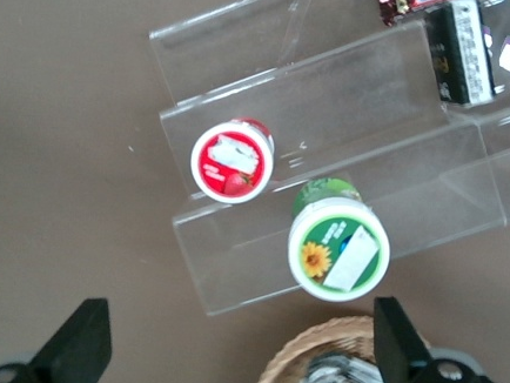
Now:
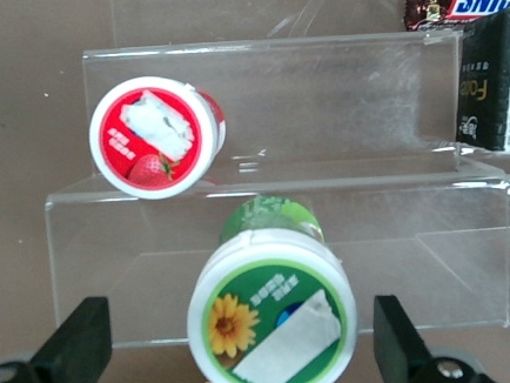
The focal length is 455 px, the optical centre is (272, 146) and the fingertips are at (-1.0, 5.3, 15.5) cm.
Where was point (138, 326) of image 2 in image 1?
[254, 287]
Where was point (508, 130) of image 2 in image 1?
[469, 89]
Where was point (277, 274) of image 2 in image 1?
[333, 223]
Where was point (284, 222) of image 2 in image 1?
[331, 193]
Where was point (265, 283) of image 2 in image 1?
[328, 230]
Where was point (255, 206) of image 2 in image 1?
[309, 188]
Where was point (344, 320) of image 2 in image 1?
[379, 239]
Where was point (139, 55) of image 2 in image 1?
[198, 106]
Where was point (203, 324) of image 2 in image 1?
[300, 262]
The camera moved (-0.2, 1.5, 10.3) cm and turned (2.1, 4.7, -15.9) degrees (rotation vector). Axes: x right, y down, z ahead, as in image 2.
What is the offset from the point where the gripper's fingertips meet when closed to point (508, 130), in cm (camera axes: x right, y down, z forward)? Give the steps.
In image 1: (469, 89)
Lens distortion: small
Without the rotation = (469, 89) rotated by (-2.1, -4.7, 15.9) degrees = (432, 156)
Parallax in x = 432 - 508 = -76 px
Pixels from centre = 432 - 272 = 160 px
Depth = (focal length * move right - pixels from centre * move ahead) / parallax = (455 * (-0.2) - 160 * 10.3) / (-76) = (-91 - 1648) / (-76) = -1739 / (-76) = 22.9 cm
Right of the camera = (x - centre x) * depth / focal length = (508 - 272) * 22.9 / 455 = 11.9 cm
Down from the camera = (y - centre y) * depth / focal length = (130 - 146) * 22.9 / 455 = -0.8 cm
Offset = (right, down, depth) - fingertips = (11.9, -0.8, 22.9) - (-1.0, 5.3, 15.5) = (12.9, -6.1, 7.4) cm
Would the fingertips close on that exact spot? no
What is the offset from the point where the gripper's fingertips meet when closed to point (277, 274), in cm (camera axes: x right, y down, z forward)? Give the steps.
In image 1: (333, 223)
Lens distortion: small
Without the rotation = (333, 223) rotated by (-2.1, -4.7, 15.9) degrees = (270, 248)
Parallax in y = 248 - 274 = -26 px
Pixels from centre = 248 - 146 = 102 px
Depth = (focal length * move down - pixels from centre * move ahead) / parallax = (455 * 1.5 - 102 * 10.3) / (-26) = (682.5 - 1050.6) / (-26) = -368.1 / (-26) = 14.2 cm
Right of the camera = (x - centre x) * depth / focal length = (277 - 272) * 14.2 / 455 = 0.2 cm
Down from the camera = (y - centre y) * depth / focal length = (274 - 146) * 14.2 / 455 = 4.0 cm
Offset = (right, down, depth) - fingertips = (0.2, 4.0, 14.2) - (-1.0, 5.3, 15.5) = (1.2, -1.3, -1.3) cm
Would the fingertips close on that exact spot? maybe
